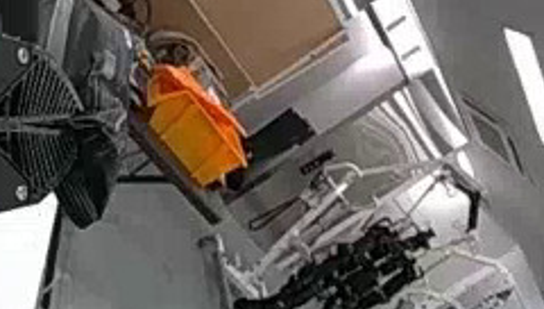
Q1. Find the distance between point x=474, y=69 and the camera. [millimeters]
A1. Estimated at 4580 millimeters.

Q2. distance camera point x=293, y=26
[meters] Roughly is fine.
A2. Estimated at 3.59 meters.

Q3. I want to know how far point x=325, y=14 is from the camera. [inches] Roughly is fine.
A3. 142 inches.

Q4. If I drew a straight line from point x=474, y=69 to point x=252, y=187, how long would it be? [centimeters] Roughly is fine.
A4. Estimated: 235 centimeters.

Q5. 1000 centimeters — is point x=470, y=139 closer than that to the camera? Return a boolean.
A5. true

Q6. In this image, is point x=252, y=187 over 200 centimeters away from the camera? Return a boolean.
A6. true

